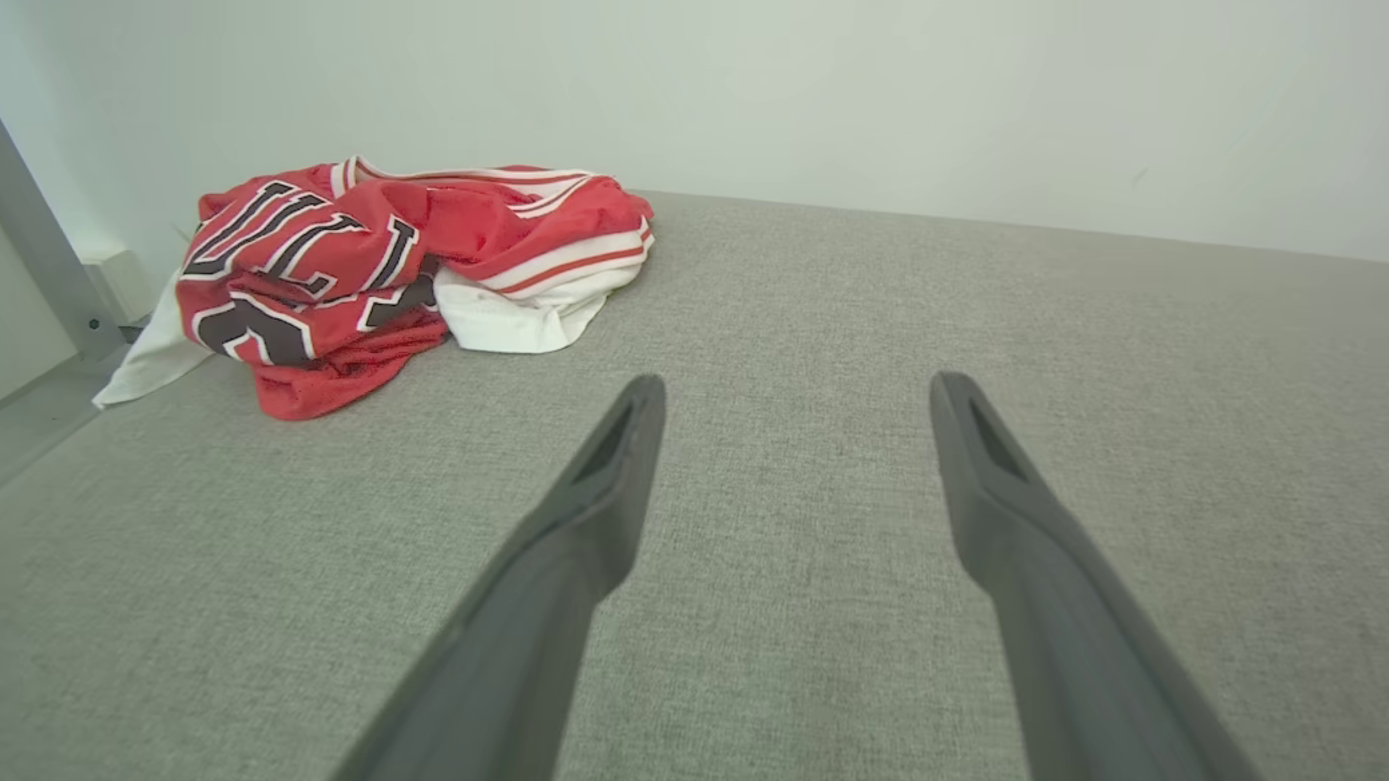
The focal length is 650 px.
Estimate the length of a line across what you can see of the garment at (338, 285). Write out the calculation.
True span ~ 24.0 cm
Edges: (151, 324), (647, 223)
Apparent span = sqrt((647 - 151)**2 + (324 - 223)**2) = 506 px
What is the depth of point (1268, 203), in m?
0.609
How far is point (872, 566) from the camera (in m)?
0.211
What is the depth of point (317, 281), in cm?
26.6
